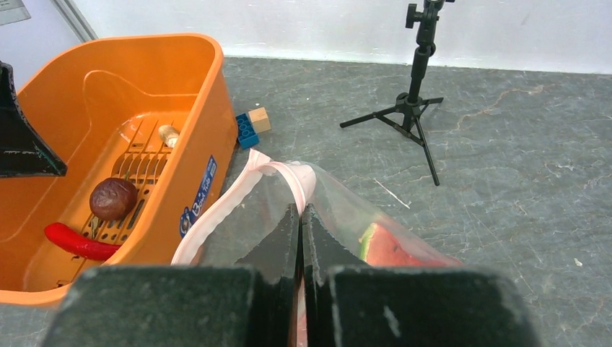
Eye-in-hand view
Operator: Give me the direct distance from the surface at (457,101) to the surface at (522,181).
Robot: 18cm
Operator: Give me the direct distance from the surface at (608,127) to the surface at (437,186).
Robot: 29cm
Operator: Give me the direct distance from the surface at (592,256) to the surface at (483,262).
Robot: 13cm
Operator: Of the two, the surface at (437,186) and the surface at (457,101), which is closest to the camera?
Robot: the surface at (437,186)
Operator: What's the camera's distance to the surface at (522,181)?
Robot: 44cm
